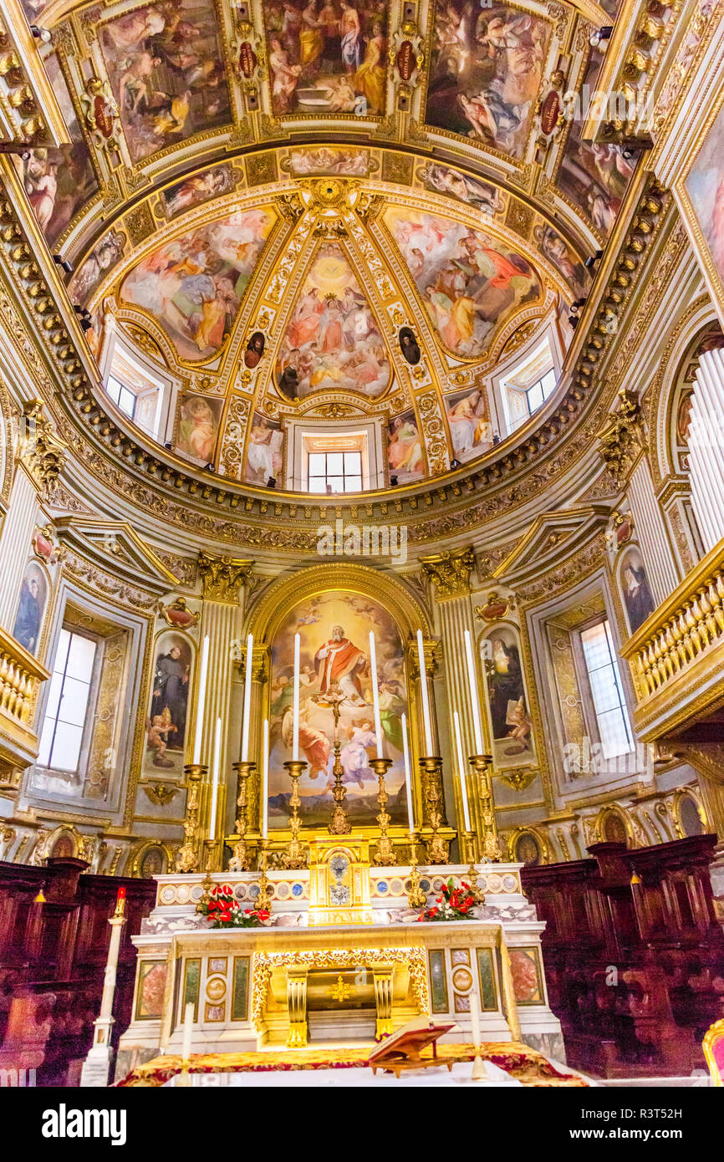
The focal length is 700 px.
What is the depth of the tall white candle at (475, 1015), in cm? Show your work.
Edge pixels: (472, 990), (477, 1049)
True size ≈ 38.7 cm
Size in pixels = √((477 - 472)² + (1049 - 990)²) = 59 px
Distance = focal length · true size / size in pixels = 700 · 38.7 / 59 = 459.2 cm
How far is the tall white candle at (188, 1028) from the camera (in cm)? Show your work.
Edge pixels: (190, 1002), (186, 1061)
True size ≈ 37.5 cm
Size in pixels = √((190 - 186)² + (1061 - 1002)²) = 59 px
Distance = focal length · true size / size in pixels = 700 · 37.5 / 59 = 444.9 cm
